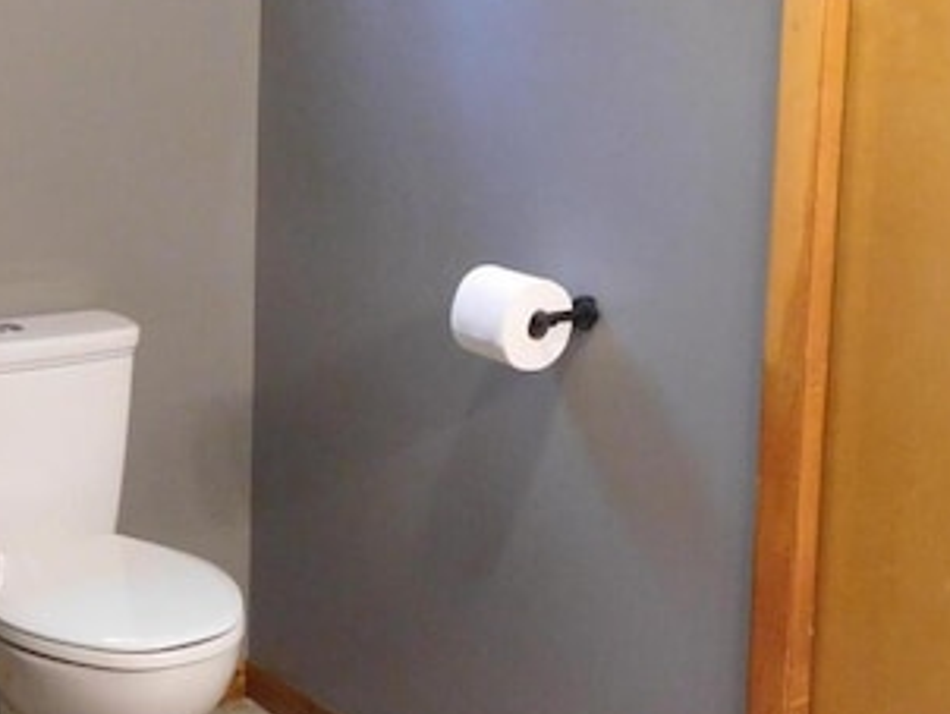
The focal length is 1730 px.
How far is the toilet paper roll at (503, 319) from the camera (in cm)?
248.0
